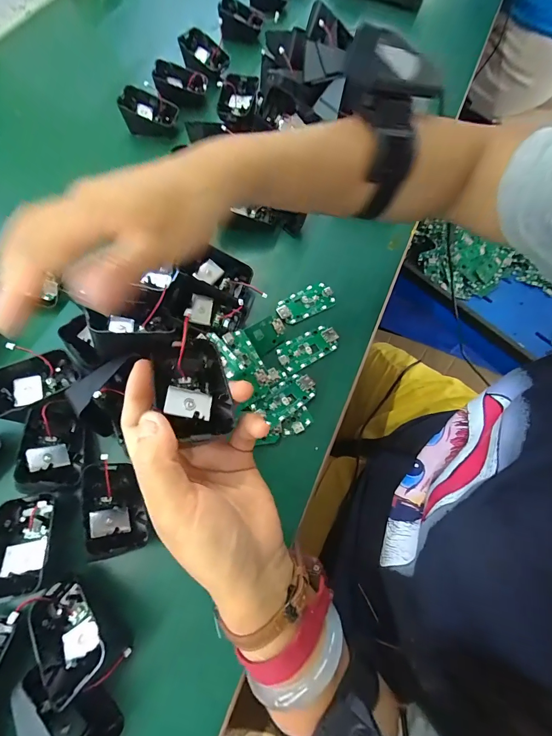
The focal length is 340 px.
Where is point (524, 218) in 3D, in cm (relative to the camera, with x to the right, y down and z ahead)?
(17.5, -10.5, 24.1)

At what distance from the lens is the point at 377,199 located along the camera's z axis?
0.868ft

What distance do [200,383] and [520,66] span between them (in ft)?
3.85

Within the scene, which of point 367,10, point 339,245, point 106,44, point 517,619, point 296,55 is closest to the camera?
point 517,619

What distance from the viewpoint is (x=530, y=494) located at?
192 mm

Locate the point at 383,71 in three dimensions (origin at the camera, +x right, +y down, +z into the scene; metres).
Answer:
(0.068, -0.187, 0.216)

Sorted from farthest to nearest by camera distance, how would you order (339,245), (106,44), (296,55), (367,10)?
(106,44) > (367,10) > (296,55) > (339,245)

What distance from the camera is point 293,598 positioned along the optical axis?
0.643 ft

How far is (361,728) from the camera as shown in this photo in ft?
0.59

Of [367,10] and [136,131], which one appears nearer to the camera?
[136,131]

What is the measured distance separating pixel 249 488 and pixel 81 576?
15.8cm

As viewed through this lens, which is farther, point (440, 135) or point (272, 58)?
point (272, 58)

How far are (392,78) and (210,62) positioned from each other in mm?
416

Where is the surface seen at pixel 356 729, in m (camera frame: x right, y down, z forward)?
(0.042, 0.189, 0.179)

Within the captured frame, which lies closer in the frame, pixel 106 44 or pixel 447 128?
pixel 447 128

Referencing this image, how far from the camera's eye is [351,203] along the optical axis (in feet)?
0.87

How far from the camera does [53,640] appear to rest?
0.768 ft

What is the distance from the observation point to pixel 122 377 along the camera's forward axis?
304 millimetres

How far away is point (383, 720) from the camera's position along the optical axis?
0.765 feet

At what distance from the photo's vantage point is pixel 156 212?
17.8 cm

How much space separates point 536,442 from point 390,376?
317mm

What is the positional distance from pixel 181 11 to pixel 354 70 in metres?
1.09

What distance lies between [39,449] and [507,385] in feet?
1.23
